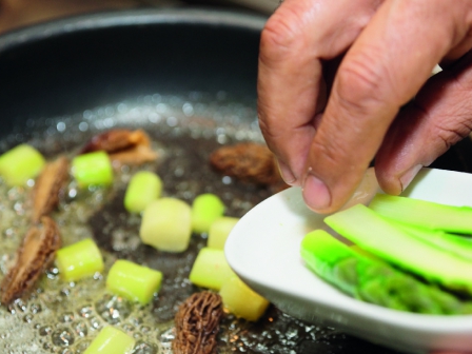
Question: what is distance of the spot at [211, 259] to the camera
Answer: Close to 0.314 metres.

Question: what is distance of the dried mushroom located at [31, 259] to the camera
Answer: Close to 0.315 metres.

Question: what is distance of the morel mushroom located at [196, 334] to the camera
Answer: Close to 0.290 metres.

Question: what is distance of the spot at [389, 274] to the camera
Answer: Close to 0.238 metres.

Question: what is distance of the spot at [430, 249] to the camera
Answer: Close to 0.241 metres.

